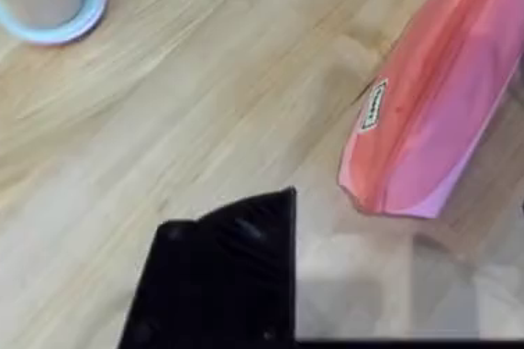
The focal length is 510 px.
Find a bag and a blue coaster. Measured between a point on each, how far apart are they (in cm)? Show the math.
Bag: at (451, 64), depth ≈ 30.7 cm
Blue coaster: at (61, 34), depth ≈ 38.0 cm
Gap in the image plane ≈ 27.3 cm
Depth gap = 38.0 - 30.7 = 7.3 cm
Distance = sqrt(gap in the image plane^2 + depth gap^2) = sqrt(27.3^2 + 7.3^2) = 28.3 cm
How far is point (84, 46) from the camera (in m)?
0.393
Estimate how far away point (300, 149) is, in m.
0.377
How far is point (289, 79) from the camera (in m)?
0.396
